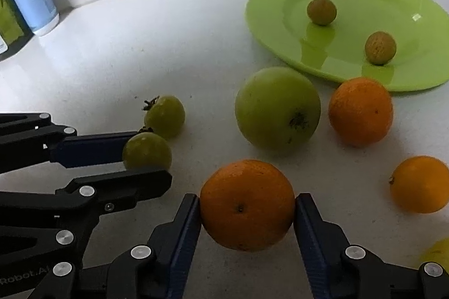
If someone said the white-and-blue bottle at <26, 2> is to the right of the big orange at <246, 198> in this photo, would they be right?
No
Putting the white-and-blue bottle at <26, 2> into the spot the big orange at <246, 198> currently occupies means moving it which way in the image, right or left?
Right
